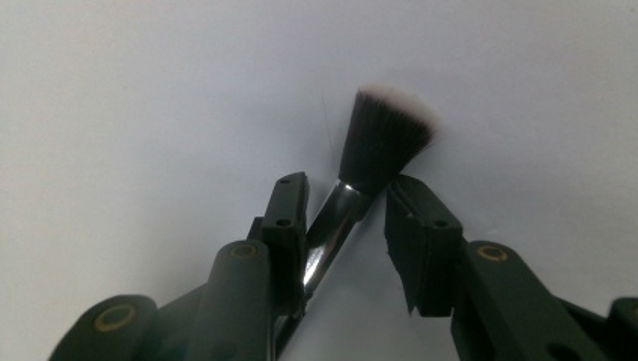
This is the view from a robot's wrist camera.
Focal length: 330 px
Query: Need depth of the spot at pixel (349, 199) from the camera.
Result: 8.5 centimetres
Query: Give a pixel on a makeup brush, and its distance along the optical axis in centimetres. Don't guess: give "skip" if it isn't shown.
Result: (369, 161), 8.3 centimetres
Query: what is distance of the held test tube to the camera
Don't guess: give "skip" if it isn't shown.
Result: skip
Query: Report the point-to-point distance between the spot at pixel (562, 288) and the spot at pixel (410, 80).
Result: 8.0 centimetres
